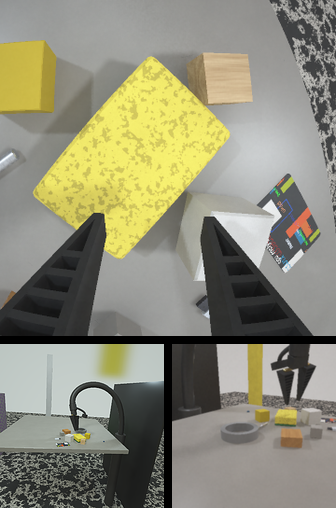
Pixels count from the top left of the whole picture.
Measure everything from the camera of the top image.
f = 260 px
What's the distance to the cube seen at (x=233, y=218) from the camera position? That's 143mm.
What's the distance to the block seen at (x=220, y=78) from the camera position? That's 142mm.
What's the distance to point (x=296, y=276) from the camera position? That's 228mm.
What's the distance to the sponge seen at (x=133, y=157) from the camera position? That's 139mm.
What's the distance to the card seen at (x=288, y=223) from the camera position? That's 210mm.
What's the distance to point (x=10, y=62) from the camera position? That's 108mm.
